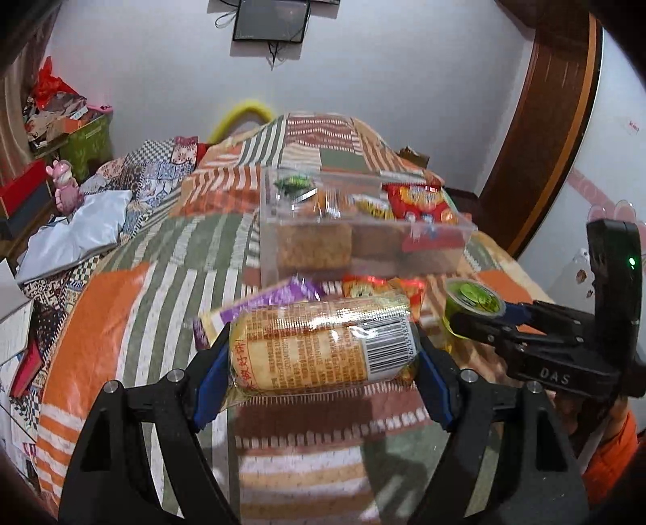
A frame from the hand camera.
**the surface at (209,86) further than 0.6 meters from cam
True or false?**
True.

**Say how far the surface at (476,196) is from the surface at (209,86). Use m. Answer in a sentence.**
From the surface at (476,196) to the surface at (209,86) it is 2.45 meters.

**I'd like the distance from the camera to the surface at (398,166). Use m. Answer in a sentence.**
From the viewpoint of this photo, the surface at (398,166) is 0.57 meters away.

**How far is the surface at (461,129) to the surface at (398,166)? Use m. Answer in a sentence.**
distance from the surface at (461,129) to the surface at (398,166) is roughly 1.63 meters

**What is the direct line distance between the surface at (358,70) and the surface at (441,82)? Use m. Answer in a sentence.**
A string stretched from the surface at (358,70) to the surface at (441,82) would measure 0.64 meters.

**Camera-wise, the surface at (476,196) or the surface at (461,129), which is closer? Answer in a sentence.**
Of the surface at (476,196) and the surface at (461,129), the lower depth value goes to the surface at (461,129).

